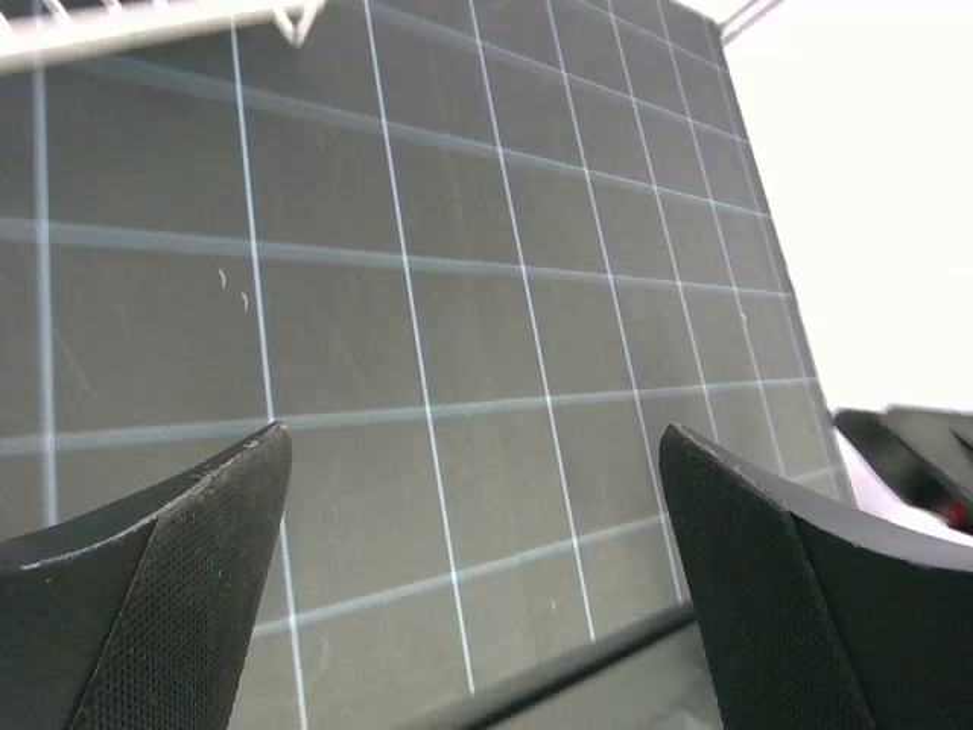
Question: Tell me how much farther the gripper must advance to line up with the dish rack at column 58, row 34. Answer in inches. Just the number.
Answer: 8.6

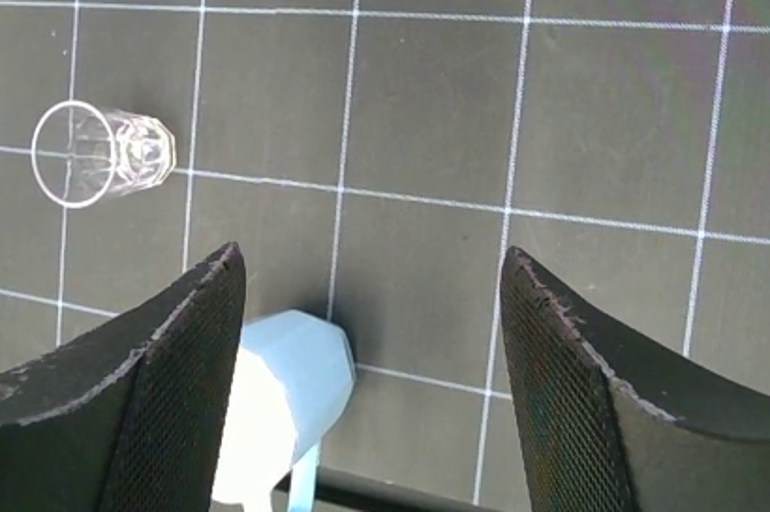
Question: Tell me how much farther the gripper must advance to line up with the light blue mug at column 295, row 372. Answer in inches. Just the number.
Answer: 3.0

